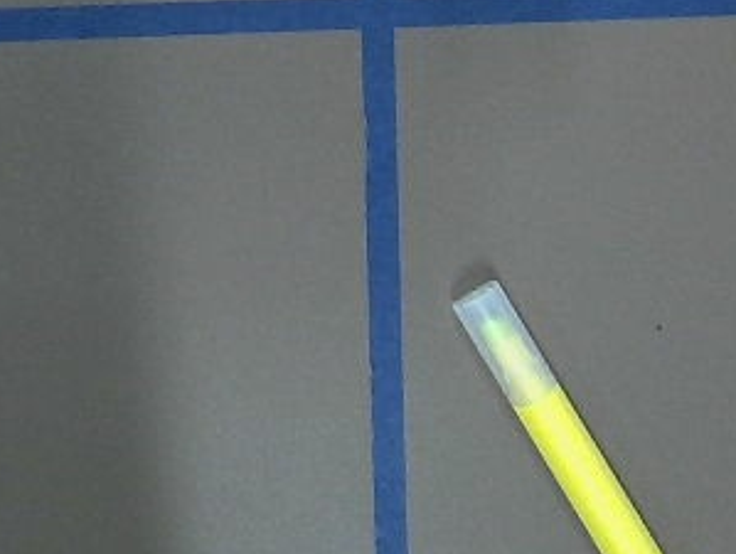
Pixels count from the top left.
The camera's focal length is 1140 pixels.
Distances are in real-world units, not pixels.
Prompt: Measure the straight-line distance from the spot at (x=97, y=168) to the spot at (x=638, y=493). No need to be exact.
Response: 194 mm

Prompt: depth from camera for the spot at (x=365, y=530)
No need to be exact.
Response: 359 mm

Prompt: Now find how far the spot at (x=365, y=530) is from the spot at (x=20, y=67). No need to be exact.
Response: 178 mm

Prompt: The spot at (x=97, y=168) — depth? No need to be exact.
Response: 340 mm

